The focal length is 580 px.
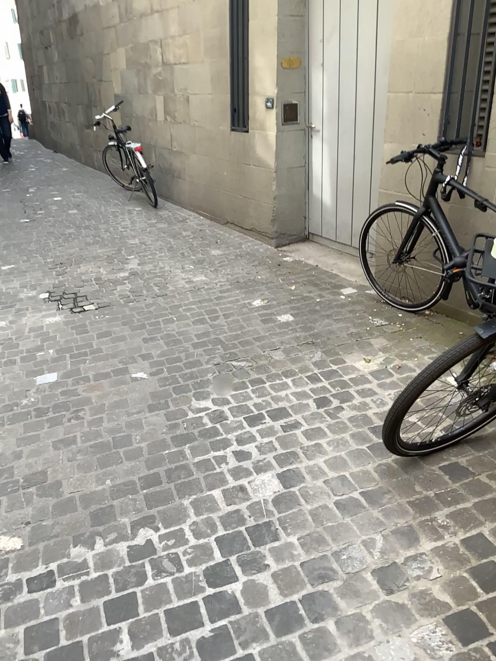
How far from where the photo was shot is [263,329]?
3.53 meters

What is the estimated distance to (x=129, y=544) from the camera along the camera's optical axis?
2.00m

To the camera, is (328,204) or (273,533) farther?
(328,204)

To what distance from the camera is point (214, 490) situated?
2239 millimetres

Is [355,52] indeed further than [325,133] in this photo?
No

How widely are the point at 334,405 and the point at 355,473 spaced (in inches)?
19.0

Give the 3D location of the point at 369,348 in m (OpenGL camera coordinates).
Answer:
(0.67, -0.10, -3.19)

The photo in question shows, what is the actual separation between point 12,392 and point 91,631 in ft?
5.31

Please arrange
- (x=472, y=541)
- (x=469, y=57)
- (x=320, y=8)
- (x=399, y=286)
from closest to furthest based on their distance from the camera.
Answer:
(x=472, y=541), (x=469, y=57), (x=399, y=286), (x=320, y=8)

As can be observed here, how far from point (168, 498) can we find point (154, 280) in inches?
98.8

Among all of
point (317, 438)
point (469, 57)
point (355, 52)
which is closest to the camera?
point (317, 438)

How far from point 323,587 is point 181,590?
1.44ft

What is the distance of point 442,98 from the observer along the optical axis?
3.28 metres

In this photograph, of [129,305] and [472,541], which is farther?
[129,305]

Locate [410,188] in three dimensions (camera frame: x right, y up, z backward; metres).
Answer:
(1.03, 0.91, -3.68)

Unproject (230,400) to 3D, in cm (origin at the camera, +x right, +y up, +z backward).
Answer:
(-8, -34, -282)

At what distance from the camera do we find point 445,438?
7.34ft

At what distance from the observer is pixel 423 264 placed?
12.3 ft

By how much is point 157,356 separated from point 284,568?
1.66 m

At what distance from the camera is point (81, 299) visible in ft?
13.7

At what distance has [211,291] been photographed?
4.19 metres

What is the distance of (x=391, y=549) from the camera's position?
1908 mm

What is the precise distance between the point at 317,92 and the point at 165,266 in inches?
74.6
